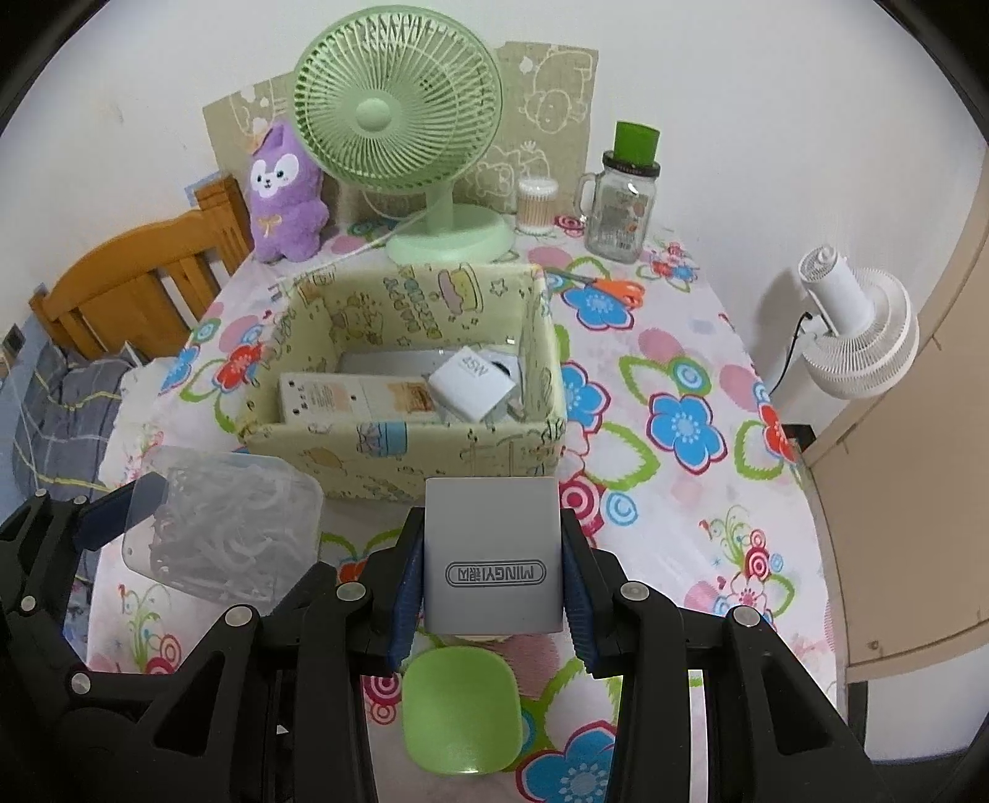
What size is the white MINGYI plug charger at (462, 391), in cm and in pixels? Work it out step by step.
True size ≈ 4.8 cm
Edges: (447, 407), (491, 363)
Size in the image = √((491 - 447)² + (407 - 363)²) = 62 px
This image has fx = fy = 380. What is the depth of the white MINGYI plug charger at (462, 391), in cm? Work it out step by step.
Distance = focal length × true size / size in the image = 380 × 4.8 / 62 = 29.4 cm
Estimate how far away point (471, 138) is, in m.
0.28
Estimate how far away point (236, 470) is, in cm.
12.4
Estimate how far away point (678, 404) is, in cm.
32.1
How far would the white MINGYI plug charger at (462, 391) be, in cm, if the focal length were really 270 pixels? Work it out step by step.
Distance = focal length × true size / size in the image = 270 × 4.8 / 62 = 20.9 cm
